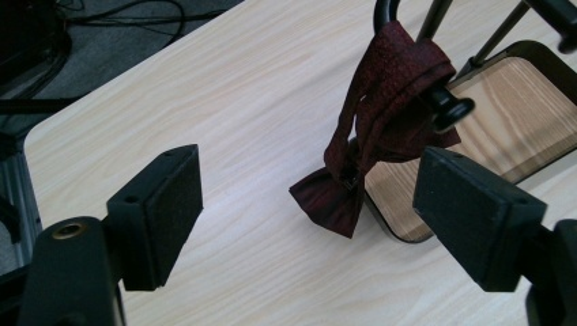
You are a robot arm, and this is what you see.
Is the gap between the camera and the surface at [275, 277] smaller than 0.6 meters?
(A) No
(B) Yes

B

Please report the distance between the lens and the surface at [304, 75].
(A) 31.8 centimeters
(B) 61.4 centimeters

A

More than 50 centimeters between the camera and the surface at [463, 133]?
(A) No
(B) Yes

A

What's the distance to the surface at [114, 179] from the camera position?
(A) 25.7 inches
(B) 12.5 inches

B

